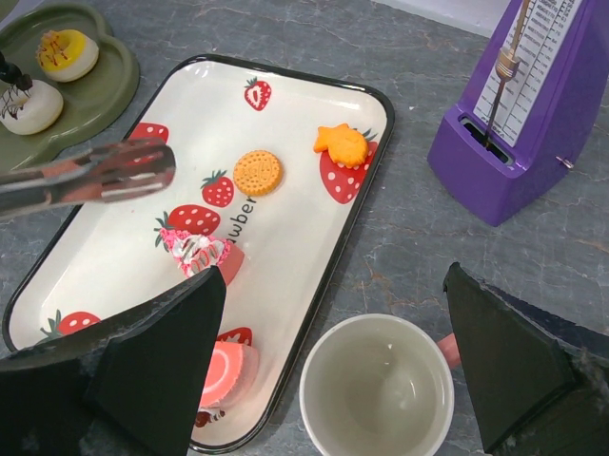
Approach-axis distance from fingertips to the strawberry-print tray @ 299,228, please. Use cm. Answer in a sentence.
Along the tool axis, the strawberry-print tray @ 299,228 sits beyond the tool tip by 15.5 cm.

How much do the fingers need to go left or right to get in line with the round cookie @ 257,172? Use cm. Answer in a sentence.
The left/right displacement of the round cookie @ 257,172 relative to the tool tip is 7.6 cm to the left.

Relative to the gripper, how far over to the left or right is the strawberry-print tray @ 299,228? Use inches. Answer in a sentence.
The left-right offset of the strawberry-print tray @ 299,228 with respect to the end effector is 1.3 in to the left.

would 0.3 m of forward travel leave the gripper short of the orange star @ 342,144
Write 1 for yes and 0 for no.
0

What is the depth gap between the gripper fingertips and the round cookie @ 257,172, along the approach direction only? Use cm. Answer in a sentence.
In the pointing direction, the distance still to close between the jaws and the round cookie @ 257,172 is 21.0 cm.

